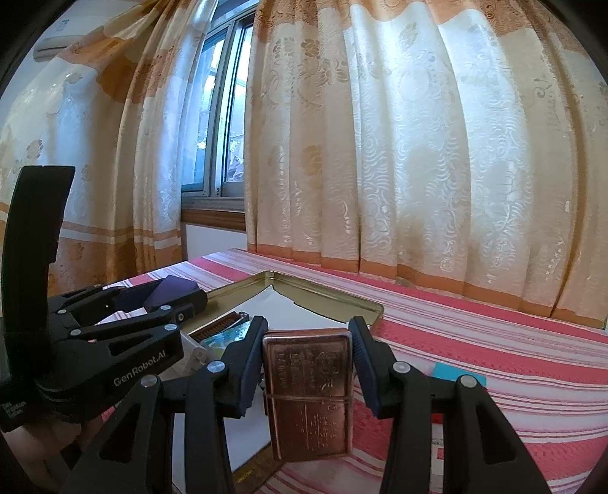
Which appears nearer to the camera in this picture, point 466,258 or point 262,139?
point 466,258

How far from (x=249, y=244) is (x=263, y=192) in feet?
0.549

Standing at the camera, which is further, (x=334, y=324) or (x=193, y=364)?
(x=334, y=324)

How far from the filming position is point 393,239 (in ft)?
1.534

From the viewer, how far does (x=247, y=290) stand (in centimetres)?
34.3

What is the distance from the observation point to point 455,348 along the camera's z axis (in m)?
0.263

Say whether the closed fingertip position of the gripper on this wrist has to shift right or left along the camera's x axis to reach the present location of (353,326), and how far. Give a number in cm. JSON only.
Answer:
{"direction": "right", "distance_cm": 2.1}

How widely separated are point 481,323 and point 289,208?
497 mm

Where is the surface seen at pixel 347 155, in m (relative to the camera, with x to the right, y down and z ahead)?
(0.087, -0.227, 0.457)

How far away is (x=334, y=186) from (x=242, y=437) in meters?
0.477

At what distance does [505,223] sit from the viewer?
0.330 metres

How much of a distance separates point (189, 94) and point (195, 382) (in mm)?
1094

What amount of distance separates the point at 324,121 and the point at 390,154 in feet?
0.560

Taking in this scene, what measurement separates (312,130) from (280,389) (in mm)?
532

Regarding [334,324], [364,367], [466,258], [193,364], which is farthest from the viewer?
[466,258]

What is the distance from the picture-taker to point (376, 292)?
441mm

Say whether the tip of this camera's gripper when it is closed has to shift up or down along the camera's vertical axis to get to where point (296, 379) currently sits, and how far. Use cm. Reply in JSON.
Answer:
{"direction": "down", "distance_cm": 1.8}

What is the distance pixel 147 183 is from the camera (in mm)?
766

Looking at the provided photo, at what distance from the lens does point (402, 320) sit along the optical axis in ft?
1.119

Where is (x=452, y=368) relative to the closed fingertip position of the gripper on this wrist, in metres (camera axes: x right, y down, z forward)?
(0.148, 0.073, 0.058)

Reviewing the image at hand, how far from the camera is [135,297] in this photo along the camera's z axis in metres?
0.147

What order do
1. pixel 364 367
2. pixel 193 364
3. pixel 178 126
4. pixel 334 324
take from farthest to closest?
pixel 178 126 > pixel 334 324 > pixel 193 364 > pixel 364 367

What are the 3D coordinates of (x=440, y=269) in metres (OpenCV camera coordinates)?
(0.277, 0.015, 0.429)

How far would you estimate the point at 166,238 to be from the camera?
83.2 cm

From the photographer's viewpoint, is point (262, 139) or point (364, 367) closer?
point (364, 367)

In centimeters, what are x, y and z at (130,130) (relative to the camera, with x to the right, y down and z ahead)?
(-85.9, -63.8, 75.1)

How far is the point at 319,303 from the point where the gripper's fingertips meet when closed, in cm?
20.7
